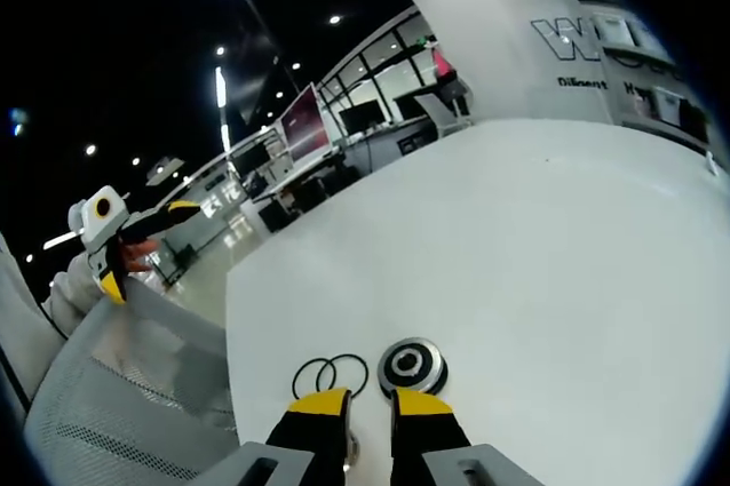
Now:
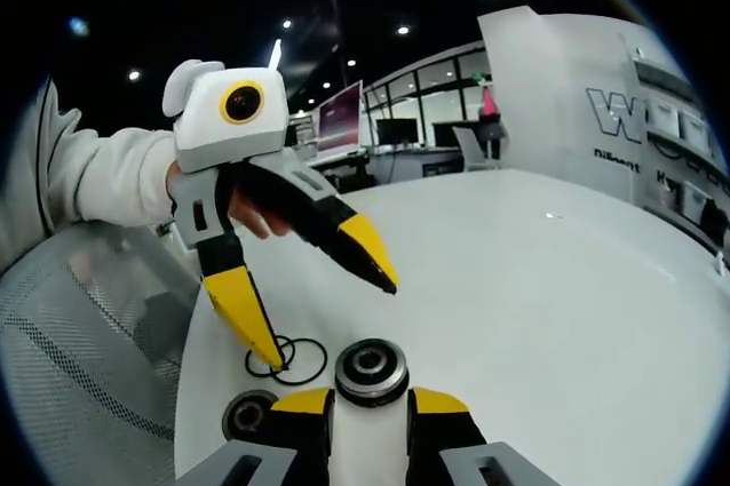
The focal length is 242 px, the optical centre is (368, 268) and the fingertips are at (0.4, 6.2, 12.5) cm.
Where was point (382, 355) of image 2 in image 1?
[417, 353]
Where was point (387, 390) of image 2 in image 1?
[430, 385]
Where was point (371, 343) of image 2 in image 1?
[404, 345]
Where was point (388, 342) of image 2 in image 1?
[419, 339]
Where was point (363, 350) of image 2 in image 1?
[398, 353]
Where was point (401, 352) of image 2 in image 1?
[433, 346]
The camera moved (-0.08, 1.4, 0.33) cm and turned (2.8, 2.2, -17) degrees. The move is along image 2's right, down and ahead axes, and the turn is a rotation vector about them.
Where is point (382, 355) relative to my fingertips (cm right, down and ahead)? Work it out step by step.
Same point in image 1: (417, 353)
Lens distortion: too large to triangulate
Depth ≈ 13.4 cm
Right of the camera ≈ 0.8 cm
Down from the camera ≈ 5.0 cm
From the fingertips = (right, down, depth) − fingertips = (0.8, 5.0, 13.4) − (0.4, 6.2, 12.5) = (0.4, -1.2, 0.9) cm
Would the fingertips close on that exact spot? maybe
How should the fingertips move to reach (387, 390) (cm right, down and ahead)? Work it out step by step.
Same point in image 1: (430, 385)
Lens distortion: too large to triangulate
Depth ≈ 11.8 cm
Right of the camera ≈ 1.1 cm
Down from the camera ≈ 6.6 cm
From the fingertips = (right, down, depth) − fingertips = (1.1, 6.6, 11.8) − (0.4, 6.2, 12.5) = (0.7, 0.4, -0.7) cm
Would the fingertips close on that exact spot? yes
